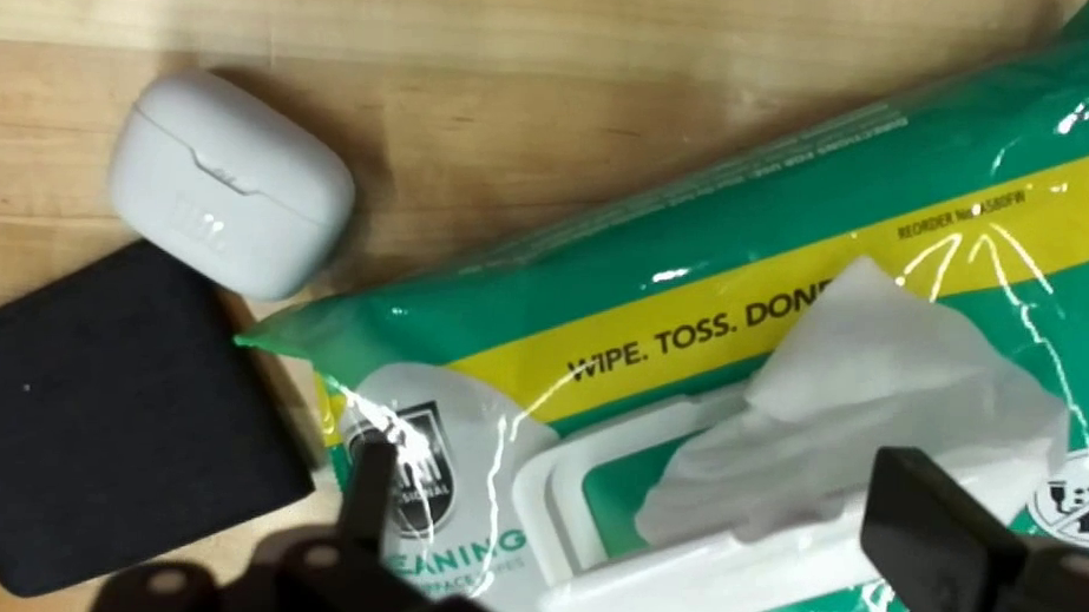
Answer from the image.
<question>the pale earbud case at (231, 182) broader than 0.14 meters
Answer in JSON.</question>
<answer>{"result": false}</answer>
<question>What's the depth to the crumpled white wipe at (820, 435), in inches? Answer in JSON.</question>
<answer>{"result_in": 7.2}</answer>
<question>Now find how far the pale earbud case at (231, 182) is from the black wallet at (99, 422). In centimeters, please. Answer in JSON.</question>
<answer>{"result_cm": 9.4}</answer>
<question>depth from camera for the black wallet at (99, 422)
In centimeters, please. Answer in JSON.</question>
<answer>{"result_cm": 26.7}</answer>
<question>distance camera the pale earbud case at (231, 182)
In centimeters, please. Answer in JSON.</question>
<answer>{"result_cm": 22.4}</answer>
